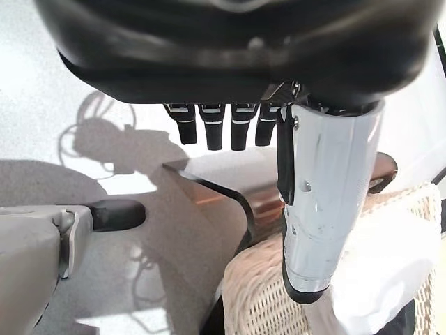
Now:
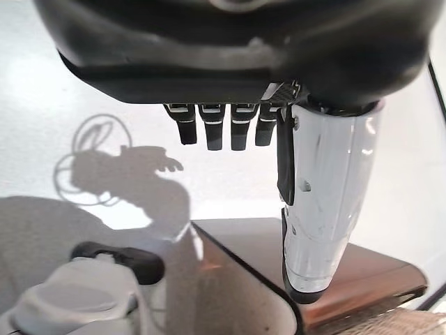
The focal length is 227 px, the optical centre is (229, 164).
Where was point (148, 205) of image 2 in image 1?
[112, 155]
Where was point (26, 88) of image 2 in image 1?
out of view
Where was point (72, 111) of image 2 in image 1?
out of view
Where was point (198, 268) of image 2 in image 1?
[181, 206]
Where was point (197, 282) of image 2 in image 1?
[183, 219]
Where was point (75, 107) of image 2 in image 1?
out of view
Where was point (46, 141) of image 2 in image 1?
out of view
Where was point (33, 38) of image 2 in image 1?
out of view
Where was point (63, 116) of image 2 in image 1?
out of view
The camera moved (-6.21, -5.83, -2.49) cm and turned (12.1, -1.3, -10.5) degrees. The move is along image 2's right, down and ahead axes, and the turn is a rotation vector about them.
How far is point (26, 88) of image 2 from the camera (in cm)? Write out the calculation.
Match in image 1: out of view, so can't triangulate
Estimated depth ≈ 49.9 cm
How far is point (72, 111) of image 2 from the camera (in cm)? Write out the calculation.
Match in image 1: out of view, so can't triangulate
Estimated depth ≈ 52.7 cm
